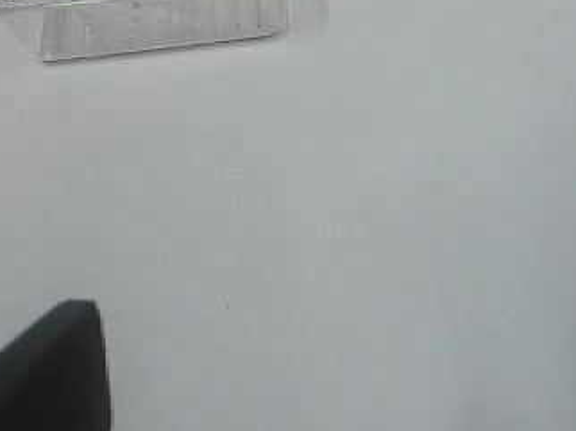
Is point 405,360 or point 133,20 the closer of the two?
point 405,360

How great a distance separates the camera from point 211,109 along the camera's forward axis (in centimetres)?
40.9

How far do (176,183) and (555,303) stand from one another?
0.166 m

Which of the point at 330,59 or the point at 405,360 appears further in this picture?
the point at 330,59

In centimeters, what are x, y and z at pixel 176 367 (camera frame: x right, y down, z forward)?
(-4.2, 5.7, 35.3)

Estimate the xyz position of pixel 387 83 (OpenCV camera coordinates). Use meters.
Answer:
(0.045, -0.061, 0.404)

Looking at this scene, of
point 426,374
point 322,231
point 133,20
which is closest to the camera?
point 426,374

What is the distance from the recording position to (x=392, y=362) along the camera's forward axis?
13.50 inches

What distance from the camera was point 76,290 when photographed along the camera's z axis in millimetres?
374

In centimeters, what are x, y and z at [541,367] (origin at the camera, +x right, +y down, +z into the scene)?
(9.4, 5.6, 33.5)

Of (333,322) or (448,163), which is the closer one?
(333,322)

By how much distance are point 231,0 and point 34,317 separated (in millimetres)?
159

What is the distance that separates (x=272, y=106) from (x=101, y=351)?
0.958ft

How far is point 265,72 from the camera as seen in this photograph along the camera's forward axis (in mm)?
416

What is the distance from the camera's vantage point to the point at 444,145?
38.5cm

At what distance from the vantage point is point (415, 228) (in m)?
0.368

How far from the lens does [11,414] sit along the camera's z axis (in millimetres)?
95

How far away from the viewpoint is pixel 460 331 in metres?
0.345

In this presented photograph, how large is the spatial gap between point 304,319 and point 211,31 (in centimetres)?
14.8

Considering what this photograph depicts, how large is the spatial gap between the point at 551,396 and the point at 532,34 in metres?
0.170

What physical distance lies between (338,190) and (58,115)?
137 mm

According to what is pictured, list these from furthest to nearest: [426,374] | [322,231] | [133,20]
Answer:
[133,20] > [322,231] > [426,374]

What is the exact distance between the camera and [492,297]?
1.148 ft
